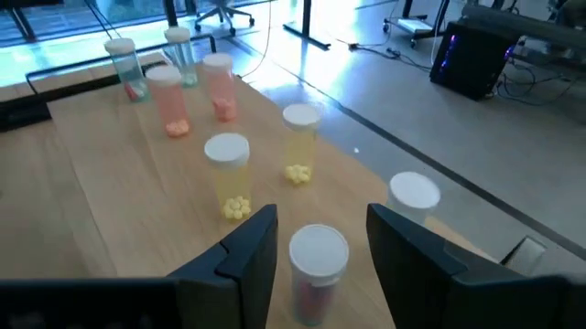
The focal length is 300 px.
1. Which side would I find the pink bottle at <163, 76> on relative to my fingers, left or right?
left
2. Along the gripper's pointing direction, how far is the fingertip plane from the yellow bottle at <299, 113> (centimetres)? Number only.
11.0
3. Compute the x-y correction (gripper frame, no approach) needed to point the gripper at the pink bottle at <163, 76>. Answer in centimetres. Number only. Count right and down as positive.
(-12.1, -3.9)
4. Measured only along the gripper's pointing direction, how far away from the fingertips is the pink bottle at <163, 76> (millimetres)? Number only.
155
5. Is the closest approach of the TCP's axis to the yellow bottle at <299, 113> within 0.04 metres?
Yep.
